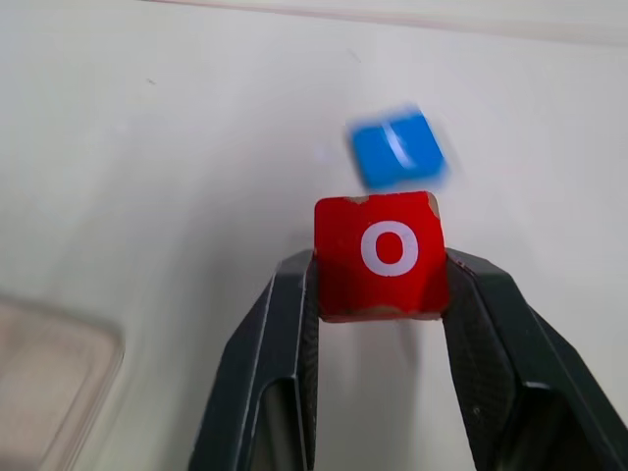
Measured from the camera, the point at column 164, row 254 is 5.3 inches away.
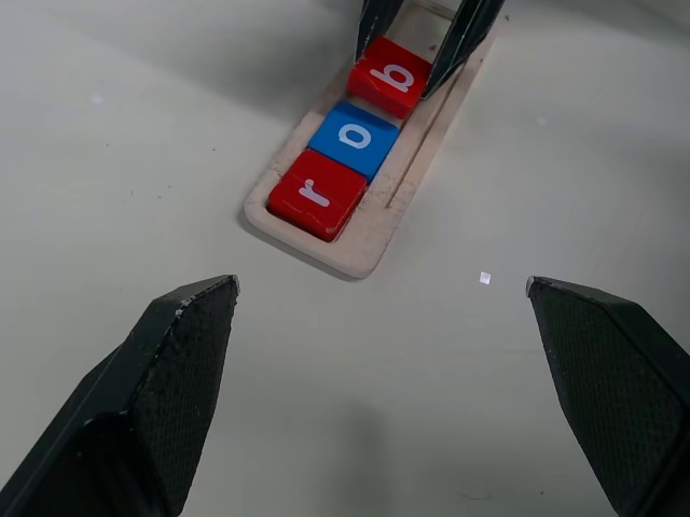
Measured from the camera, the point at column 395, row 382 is 5.9 inches away.
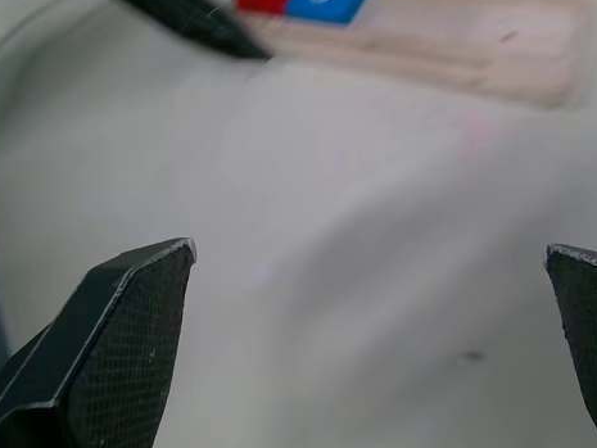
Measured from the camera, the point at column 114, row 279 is 2.9 inches away.
